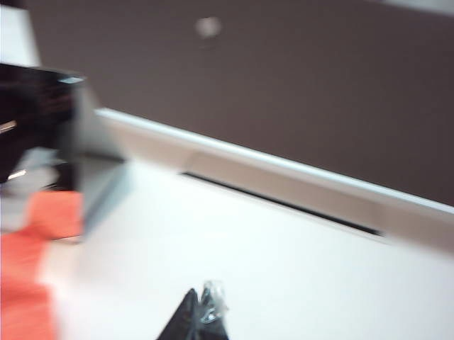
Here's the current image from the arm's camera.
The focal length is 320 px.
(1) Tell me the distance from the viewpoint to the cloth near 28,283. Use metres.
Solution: Around 0.349m
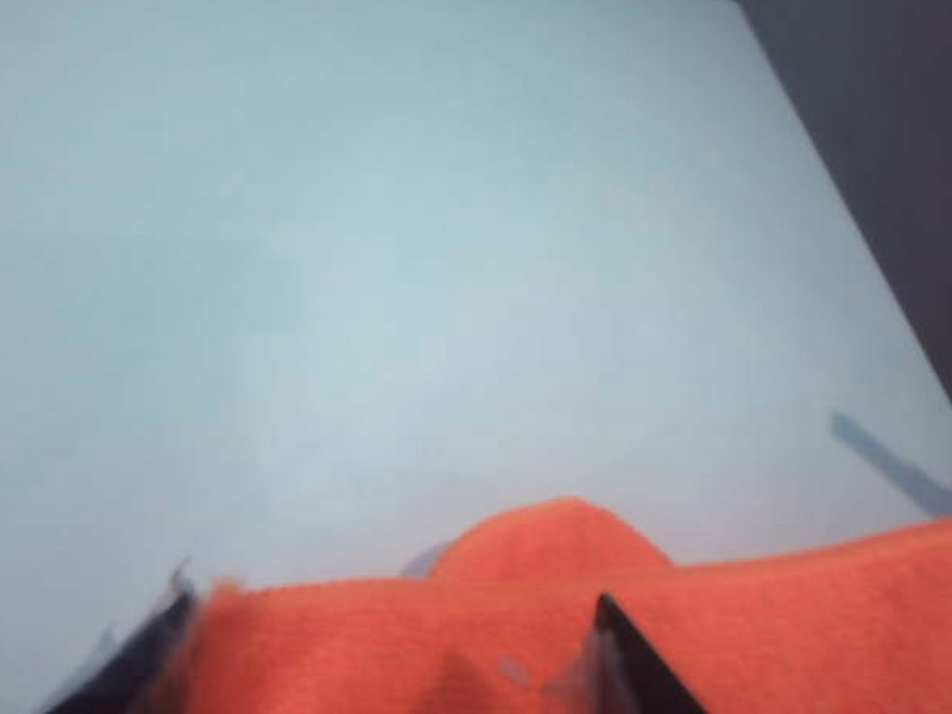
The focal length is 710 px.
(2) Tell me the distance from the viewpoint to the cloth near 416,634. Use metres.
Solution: Around 0.138m
